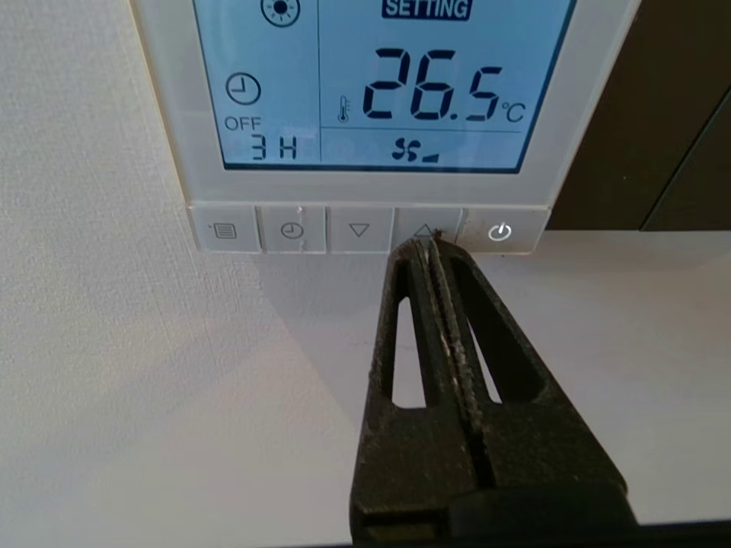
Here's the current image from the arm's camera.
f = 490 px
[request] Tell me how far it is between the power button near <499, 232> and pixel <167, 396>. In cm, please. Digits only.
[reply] 14.9
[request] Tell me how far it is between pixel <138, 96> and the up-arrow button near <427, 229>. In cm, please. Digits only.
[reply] 7.3
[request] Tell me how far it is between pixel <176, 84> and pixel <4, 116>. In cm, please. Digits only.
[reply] 5.4
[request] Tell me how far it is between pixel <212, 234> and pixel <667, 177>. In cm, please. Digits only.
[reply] 11.0
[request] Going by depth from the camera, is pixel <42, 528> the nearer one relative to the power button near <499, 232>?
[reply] nope
